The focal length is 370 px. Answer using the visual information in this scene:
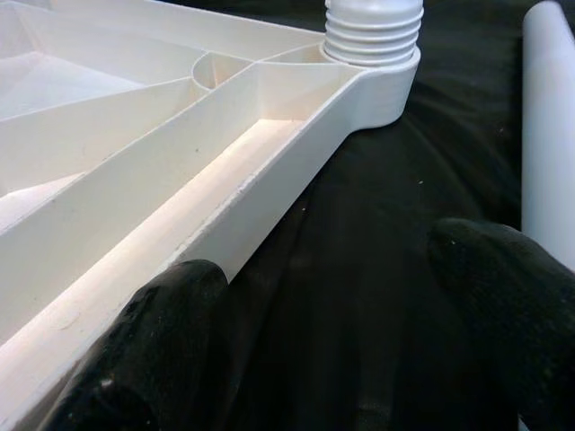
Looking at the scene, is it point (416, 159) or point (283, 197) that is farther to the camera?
point (416, 159)

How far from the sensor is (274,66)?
0.201 meters

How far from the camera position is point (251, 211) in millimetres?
124

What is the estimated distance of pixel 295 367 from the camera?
116 mm

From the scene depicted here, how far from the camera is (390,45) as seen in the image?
18.8cm

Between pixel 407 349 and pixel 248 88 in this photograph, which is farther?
pixel 248 88

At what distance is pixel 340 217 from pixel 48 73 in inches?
10.51

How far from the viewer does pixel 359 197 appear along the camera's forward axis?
0.178 meters

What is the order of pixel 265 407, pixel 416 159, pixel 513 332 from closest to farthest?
pixel 513 332, pixel 265 407, pixel 416 159

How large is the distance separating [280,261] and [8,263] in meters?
0.091

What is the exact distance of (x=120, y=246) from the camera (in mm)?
149

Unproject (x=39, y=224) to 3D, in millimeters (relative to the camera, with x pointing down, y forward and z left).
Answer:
(4, 117, 80)

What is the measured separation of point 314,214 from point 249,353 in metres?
0.071

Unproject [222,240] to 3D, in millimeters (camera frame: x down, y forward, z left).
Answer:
(9, 114, 20)

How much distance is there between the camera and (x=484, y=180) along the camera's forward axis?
0.189 m

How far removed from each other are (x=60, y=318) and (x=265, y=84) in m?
0.150

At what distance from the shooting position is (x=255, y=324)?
125mm

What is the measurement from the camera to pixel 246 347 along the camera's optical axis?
119 millimetres

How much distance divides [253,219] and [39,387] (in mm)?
75

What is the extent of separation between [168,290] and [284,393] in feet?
0.185

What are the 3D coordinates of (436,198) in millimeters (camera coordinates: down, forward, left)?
(-7, 180, -74)

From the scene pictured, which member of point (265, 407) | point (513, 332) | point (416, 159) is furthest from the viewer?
point (416, 159)

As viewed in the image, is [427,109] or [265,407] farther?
[427,109]
